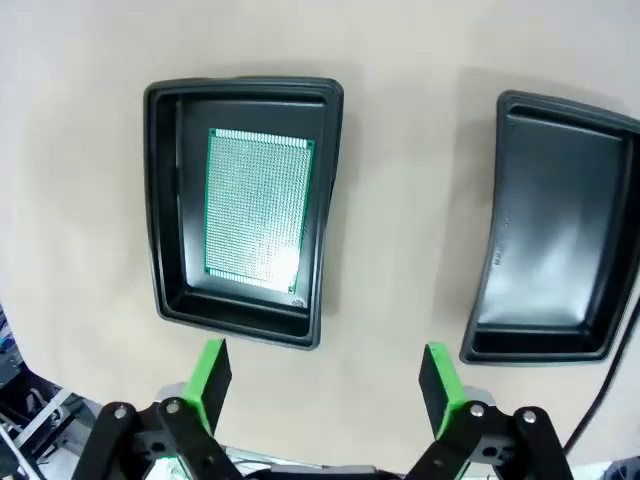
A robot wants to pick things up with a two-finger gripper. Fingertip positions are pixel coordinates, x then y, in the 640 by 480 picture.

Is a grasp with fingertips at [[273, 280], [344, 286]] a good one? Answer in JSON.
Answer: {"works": false, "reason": "off_balance"}

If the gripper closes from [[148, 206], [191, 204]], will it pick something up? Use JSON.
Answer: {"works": true}

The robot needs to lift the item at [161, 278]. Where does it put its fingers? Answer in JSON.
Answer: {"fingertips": [[289, 212], [367, 221]]}

